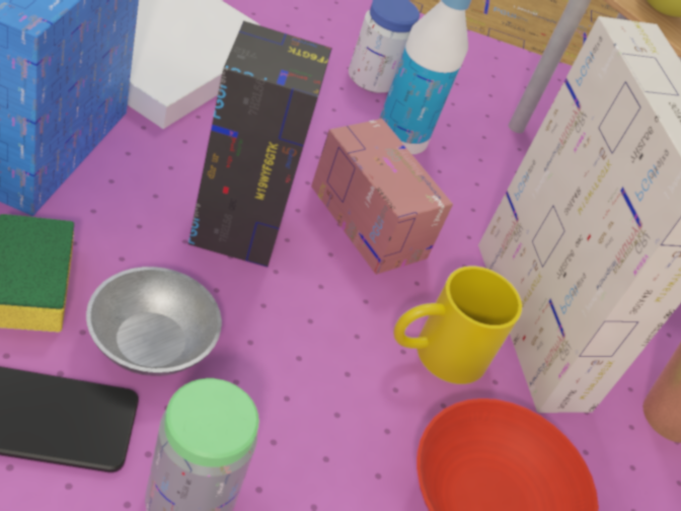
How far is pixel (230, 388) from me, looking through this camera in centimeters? Roughly 61.1 cm from the viewpoint.
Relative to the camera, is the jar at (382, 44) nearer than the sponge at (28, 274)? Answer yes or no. no
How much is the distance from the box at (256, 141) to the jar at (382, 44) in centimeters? approx 32.7 cm
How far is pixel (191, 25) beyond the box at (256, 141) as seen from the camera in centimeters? The gap is 27.3 cm.
